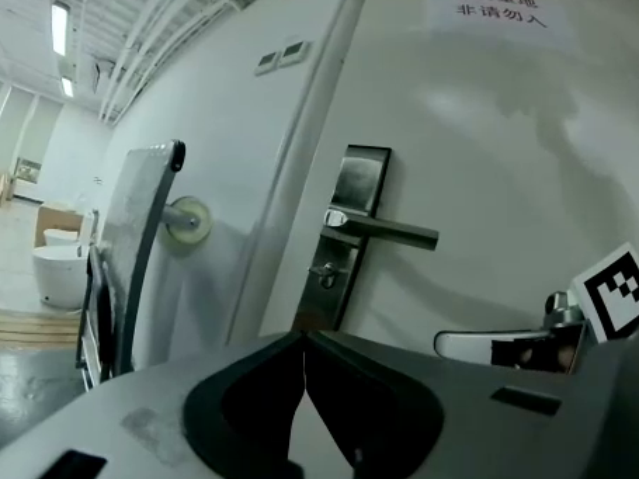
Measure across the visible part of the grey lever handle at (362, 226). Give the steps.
Physical size ≈ 12.0 cm
Endpoints: (324, 218), (435, 242)
Size in pixels = √((435 − 324)² + (242 − 218)²) = 114 px
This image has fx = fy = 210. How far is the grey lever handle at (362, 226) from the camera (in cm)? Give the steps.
Depth = focal length × physical size ÷ size in pixels = 210 × 12.0 ÷ 114 = 22.1 cm
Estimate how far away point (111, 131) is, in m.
3.664
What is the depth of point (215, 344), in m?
0.462
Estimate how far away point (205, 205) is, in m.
0.528
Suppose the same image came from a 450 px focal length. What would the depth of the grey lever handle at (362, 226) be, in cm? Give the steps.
Depth = focal length × physical size ÷ size in pixels = 450 × 12.0 ÷ 114 = 47.4 cm
